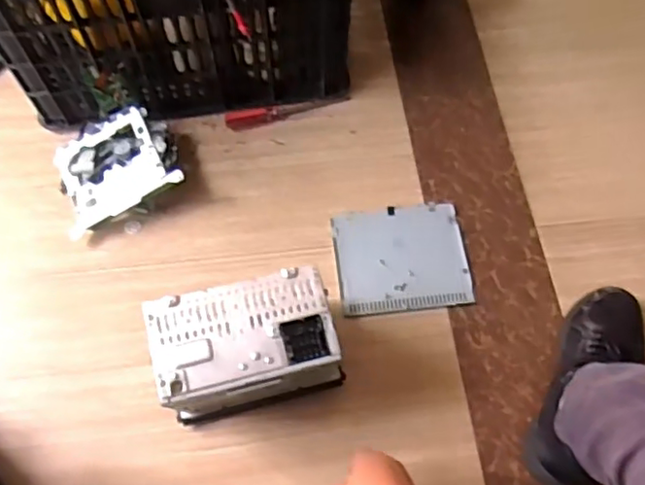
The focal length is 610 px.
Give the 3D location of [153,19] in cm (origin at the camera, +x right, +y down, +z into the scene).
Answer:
(-22.8, -30.0, 83.3)

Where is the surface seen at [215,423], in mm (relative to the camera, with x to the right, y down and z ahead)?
(-132, 222, 753)

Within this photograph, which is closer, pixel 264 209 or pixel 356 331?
pixel 356 331

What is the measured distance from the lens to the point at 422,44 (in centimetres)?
107.5

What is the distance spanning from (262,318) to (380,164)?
1.331 feet

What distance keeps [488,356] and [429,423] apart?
0.392 ft

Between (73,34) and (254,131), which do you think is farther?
(254,131)

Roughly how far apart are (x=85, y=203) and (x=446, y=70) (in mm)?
614

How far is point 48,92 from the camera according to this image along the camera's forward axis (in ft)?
3.038

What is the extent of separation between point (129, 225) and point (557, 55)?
74.7cm

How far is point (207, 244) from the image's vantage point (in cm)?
88.2

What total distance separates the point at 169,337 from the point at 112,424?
0.213 metres

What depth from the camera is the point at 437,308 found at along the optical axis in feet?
2.708

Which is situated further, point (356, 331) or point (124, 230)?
point (124, 230)

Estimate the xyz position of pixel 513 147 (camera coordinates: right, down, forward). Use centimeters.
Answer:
(29.7, -14.8, 95.5)

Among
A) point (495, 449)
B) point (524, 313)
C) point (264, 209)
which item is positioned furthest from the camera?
point (264, 209)

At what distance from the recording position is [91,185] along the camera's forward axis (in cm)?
89.4

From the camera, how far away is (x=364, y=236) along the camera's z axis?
0.881 metres

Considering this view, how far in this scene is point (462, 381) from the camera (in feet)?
2.542

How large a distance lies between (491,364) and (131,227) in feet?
1.757

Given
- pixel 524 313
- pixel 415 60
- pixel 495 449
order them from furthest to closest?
pixel 415 60 → pixel 524 313 → pixel 495 449

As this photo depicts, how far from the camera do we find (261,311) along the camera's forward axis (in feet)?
2.024

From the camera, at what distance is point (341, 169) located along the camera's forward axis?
0.936 meters
